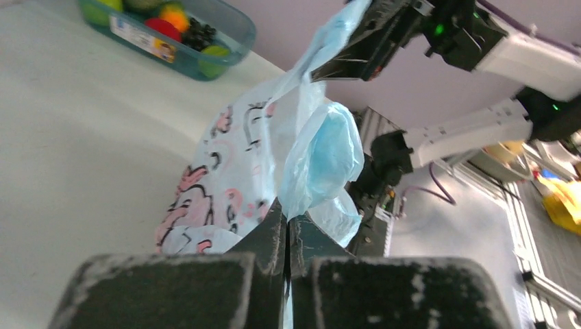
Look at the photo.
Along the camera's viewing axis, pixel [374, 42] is 294 millimetres out.
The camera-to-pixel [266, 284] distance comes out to 48 millimetres.
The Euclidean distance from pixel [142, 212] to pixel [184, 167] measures 105 millimetres.
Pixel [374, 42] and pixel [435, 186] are 602 millimetres apart.
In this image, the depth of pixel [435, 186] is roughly 785 millimetres.
